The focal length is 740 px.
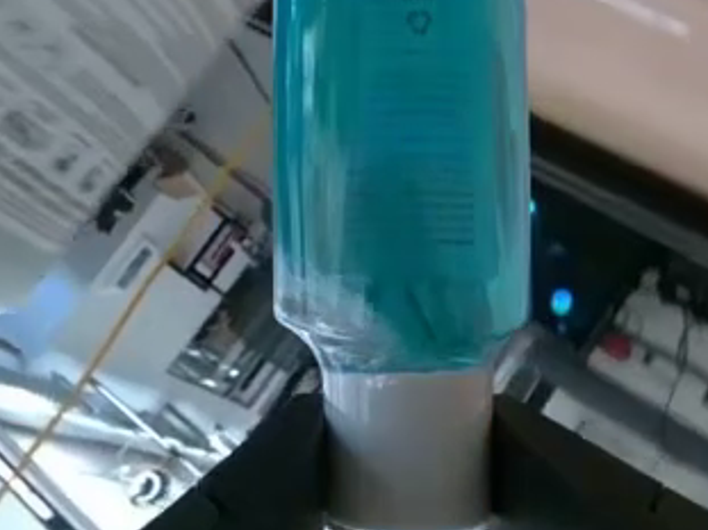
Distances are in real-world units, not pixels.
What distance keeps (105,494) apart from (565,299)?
2836 mm

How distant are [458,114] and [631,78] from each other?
221 millimetres

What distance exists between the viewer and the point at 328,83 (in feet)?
0.303

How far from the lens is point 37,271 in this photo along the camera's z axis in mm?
265

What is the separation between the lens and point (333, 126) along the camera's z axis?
0.303 feet

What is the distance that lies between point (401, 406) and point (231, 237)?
4.248 meters

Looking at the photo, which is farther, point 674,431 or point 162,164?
point 162,164

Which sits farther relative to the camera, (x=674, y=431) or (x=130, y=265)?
(x=130, y=265)

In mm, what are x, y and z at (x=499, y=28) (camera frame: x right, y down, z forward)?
(18, -30, 94)

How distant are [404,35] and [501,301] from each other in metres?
0.035

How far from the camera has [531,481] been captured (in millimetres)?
85

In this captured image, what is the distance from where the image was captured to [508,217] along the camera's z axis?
9.5 centimetres

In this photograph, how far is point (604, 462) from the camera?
0.269ft

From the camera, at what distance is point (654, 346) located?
2.619 m

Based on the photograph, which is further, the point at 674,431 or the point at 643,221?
the point at 674,431

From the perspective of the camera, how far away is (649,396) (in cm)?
260.5

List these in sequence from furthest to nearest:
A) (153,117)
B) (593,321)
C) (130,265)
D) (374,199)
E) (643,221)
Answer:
(130,265) > (593,321) > (643,221) > (153,117) > (374,199)

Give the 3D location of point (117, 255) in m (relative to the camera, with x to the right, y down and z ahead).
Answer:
(-1.504, -0.058, 4.637)

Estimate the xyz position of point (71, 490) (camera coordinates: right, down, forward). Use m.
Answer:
(-1.539, 1.226, 3.916)

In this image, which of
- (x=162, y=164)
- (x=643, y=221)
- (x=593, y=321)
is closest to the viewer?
(x=643, y=221)

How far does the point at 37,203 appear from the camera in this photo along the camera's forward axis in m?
0.245

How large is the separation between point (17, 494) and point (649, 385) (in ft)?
10.327

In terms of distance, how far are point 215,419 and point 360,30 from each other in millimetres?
4091
